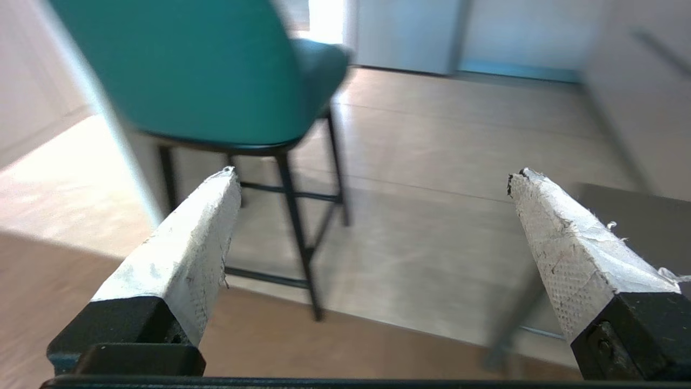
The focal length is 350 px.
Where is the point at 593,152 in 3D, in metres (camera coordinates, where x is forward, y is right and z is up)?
(1.522, 1.087, 0.211)

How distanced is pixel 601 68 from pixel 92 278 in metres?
2.32

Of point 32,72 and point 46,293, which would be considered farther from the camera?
point 32,72

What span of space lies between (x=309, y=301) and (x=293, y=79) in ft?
1.88

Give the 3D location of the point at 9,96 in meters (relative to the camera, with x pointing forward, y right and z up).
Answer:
(1.412, -1.368, 0.424)

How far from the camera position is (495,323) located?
932 millimetres

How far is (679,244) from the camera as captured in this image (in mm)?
407

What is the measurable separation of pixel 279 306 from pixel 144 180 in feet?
1.55

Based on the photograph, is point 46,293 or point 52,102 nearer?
point 46,293

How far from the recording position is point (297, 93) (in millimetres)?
542

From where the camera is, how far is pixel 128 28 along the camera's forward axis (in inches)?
17.83

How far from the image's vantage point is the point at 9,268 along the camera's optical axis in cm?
105.9

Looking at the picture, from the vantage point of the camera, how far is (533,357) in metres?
0.86

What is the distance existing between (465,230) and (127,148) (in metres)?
1.01

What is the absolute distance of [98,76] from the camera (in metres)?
0.54

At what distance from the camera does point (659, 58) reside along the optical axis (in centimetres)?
129.5

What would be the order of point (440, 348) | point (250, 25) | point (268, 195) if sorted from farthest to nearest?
1. point (268, 195)
2. point (440, 348)
3. point (250, 25)

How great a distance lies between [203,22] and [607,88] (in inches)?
74.28

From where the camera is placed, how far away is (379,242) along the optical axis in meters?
1.14

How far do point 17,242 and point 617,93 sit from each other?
2.41 metres

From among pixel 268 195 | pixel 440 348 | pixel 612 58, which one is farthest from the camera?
pixel 612 58

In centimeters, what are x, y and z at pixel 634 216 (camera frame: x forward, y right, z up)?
(44.5, 37.0, -2.1)
